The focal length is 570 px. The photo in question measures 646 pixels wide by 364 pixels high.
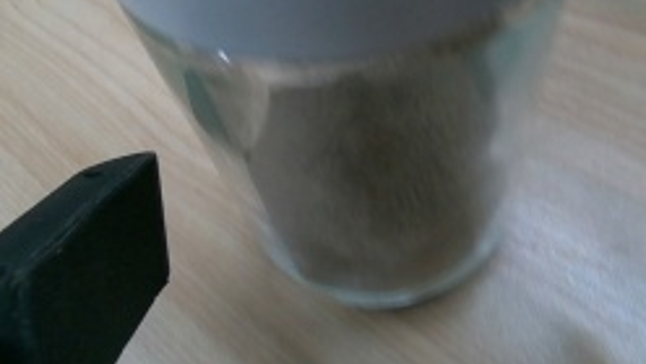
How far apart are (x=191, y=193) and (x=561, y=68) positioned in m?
0.10

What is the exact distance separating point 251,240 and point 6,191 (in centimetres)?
6.5

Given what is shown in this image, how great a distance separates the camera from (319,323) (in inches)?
4.63

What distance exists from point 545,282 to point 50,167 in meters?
0.12

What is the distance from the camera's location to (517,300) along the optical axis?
0.11 metres

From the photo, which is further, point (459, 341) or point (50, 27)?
point (50, 27)

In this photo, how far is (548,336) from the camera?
0.11m

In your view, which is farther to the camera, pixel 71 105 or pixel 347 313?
pixel 71 105

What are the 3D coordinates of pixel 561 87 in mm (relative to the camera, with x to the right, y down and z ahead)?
(60, -24, 137)

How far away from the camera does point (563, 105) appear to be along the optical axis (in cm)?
13.4

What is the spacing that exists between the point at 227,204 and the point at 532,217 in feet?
0.23

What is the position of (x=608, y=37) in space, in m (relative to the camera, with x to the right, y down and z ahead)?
(0.076, -0.038, 0.142)

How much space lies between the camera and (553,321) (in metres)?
0.11

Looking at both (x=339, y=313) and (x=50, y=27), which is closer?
(x=339, y=313)

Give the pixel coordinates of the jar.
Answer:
(373, 165)

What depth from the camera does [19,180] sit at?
146 mm

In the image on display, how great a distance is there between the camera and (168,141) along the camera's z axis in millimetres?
145

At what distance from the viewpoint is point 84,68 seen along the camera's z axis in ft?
0.53
